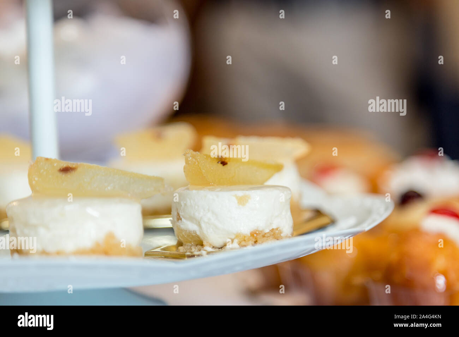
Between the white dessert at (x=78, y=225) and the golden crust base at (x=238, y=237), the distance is 6 centimeters.
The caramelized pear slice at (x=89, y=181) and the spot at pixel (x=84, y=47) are 16 centimeters apart.
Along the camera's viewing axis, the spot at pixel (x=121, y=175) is 25 centimeters out.
